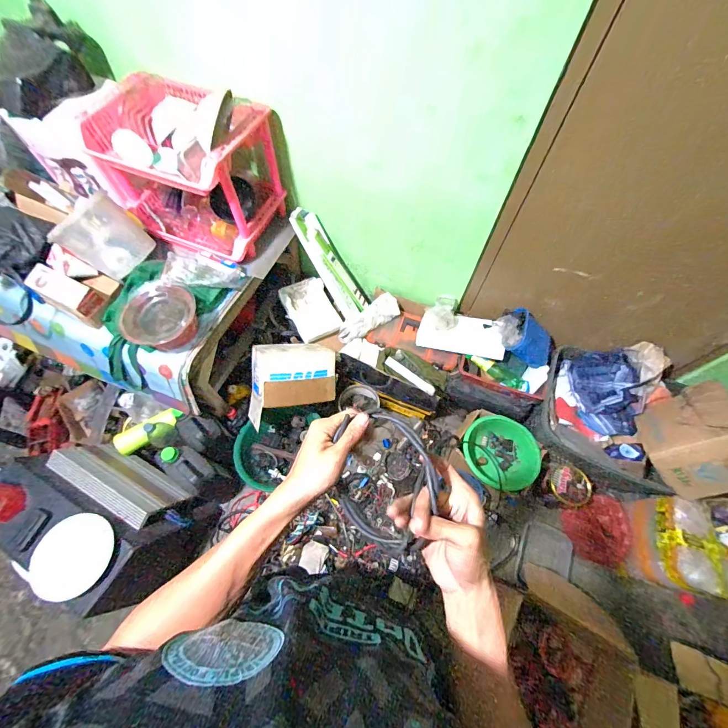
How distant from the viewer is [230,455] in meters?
1.337

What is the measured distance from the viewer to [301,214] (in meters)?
1.211

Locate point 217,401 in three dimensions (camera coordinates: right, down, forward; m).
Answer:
(-0.564, 0.144, 1.305)

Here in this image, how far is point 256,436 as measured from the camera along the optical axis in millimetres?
1387

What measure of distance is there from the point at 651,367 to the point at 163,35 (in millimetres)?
2059

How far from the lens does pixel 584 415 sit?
1237mm

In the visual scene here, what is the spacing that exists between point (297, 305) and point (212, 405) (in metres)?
0.522

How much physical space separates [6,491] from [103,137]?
1.056 metres

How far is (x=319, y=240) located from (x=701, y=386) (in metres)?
1.388

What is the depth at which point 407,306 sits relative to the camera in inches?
61.66

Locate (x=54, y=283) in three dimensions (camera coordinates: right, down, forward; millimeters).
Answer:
(-911, -238, 994)

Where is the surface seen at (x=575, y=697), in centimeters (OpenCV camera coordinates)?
(66.1, 104.2, 105.5)

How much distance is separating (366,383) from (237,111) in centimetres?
98.7

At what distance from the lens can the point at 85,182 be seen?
3.480 feet

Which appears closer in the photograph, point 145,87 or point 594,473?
point 145,87

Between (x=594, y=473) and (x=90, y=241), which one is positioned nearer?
(x=90, y=241)

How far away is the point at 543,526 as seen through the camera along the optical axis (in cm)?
125.6

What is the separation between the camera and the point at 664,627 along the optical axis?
111.6 centimetres

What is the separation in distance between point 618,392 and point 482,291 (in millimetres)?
606

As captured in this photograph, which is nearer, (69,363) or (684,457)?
(684,457)

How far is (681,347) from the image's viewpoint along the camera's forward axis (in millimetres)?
1191
